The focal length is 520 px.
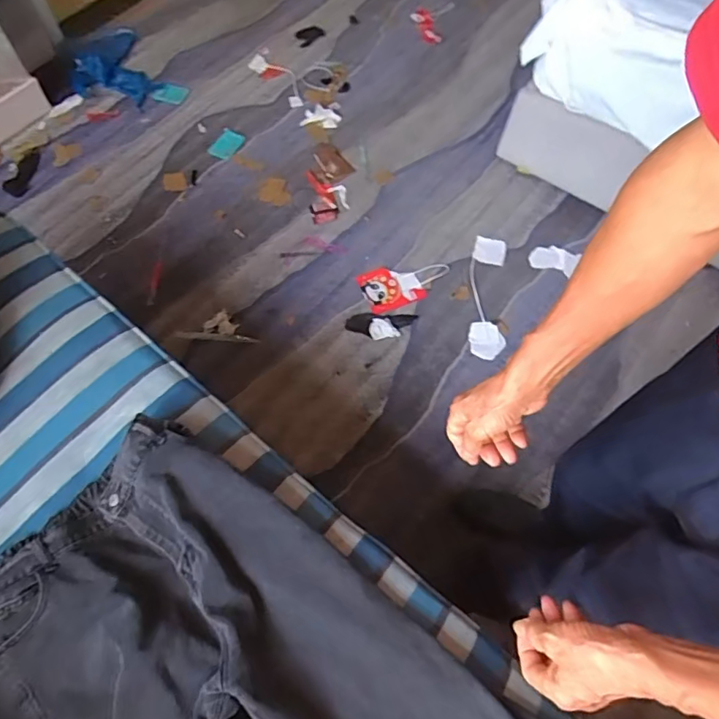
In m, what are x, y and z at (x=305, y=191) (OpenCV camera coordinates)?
(-0.165, -0.492, 1.517)

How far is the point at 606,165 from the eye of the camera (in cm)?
139.2

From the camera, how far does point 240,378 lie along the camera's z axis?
4.034 ft

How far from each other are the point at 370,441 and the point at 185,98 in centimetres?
127.0

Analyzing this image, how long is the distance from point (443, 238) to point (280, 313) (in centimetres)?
49.3

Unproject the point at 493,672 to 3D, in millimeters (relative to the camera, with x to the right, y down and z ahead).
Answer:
(162, 387, 675)

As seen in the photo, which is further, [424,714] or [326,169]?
[326,169]

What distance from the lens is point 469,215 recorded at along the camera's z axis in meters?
1.482

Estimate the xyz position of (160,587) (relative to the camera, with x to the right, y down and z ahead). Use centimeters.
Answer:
(-26.1, 29.6, 65.9)

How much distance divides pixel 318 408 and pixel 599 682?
0.856 meters

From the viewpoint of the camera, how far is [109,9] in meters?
1.714

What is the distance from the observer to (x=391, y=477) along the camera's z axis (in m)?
1.161

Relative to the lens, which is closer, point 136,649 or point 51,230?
point 136,649

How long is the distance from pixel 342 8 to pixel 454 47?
41.9 cm

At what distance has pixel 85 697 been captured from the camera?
0.593 meters

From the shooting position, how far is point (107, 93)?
1575 mm

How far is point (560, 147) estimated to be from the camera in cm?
139.8

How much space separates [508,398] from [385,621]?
340 millimetres

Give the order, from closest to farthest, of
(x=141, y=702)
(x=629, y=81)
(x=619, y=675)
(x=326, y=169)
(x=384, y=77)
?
(x=619, y=675) < (x=141, y=702) < (x=629, y=81) < (x=326, y=169) < (x=384, y=77)

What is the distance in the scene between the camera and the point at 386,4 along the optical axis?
1843mm

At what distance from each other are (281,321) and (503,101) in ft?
3.217

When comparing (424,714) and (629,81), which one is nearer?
(424,714)

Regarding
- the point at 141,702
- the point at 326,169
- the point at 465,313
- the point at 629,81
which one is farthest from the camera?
the point at 326,169
